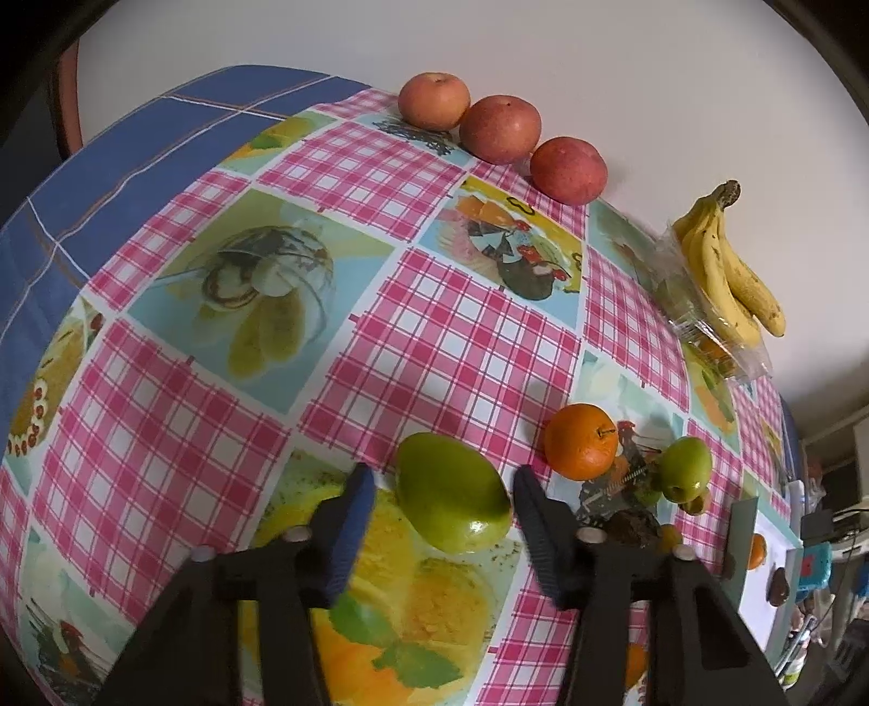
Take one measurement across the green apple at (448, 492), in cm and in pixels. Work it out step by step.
Physical size: about 3.6 cm
Edges: (409, 521), (490, 462)
Size in the image = sqrt((490 - 409)^2 + (521 - 462)^2) = 100 px
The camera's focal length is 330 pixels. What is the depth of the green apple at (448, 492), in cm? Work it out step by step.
Distance = focal length * physical size / size in the image = 330 * 3.6 / 100 = 11.9 cm
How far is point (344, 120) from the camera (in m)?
0.221
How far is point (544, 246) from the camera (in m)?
0.224
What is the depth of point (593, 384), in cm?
18.9
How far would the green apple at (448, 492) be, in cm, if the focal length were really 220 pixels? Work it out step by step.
Distance = focal length * physical size / size in the image = 220 * 3.6 / 100 = 7.9 cm
